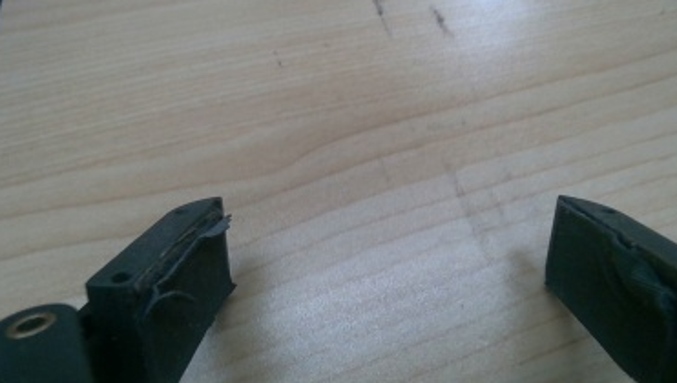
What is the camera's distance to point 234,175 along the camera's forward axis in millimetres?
123

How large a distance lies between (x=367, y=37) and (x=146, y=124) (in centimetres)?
8.6

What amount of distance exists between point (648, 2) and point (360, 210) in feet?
0.480

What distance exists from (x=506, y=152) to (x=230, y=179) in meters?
0.086

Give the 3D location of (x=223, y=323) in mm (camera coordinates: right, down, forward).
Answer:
(-30, 34, 102)

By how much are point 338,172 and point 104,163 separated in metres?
0.075

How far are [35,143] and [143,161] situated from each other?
0.039 m

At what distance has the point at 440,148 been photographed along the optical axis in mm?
125

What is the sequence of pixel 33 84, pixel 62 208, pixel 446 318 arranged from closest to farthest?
pixel 446 318, pixel 62 208, pixel 33 84

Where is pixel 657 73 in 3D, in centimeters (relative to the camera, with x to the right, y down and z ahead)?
(11.2, -4.1, 13.6)

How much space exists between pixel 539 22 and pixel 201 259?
0.490ft

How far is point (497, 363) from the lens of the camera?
94 mm

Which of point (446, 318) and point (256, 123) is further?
point (256, 123)

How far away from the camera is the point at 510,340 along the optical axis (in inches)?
3.80

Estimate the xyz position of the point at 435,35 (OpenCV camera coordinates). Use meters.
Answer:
(0.037, -0.059, 0.150)

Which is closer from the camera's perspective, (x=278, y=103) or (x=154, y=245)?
(x=154, y=245)

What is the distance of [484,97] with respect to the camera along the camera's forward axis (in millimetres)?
134

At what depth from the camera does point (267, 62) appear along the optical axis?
0.146 metres

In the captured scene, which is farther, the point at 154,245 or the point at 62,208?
the point at 62,208

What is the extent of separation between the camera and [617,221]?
0.074 m

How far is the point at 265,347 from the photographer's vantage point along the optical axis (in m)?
0.099

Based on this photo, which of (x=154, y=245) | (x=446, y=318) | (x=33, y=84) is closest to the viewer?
(x=154, y=245)

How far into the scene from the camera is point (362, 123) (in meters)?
0.131
